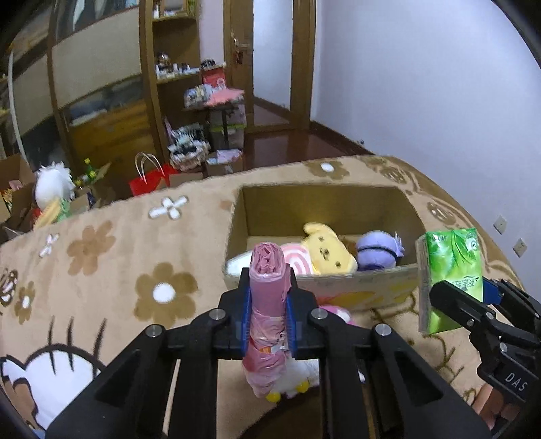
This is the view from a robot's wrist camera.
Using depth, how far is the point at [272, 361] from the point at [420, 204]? Close to 50.1 centimetres.
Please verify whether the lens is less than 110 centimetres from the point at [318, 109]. no
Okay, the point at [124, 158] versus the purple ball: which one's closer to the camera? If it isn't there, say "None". None
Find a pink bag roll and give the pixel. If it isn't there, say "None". [269, 314]
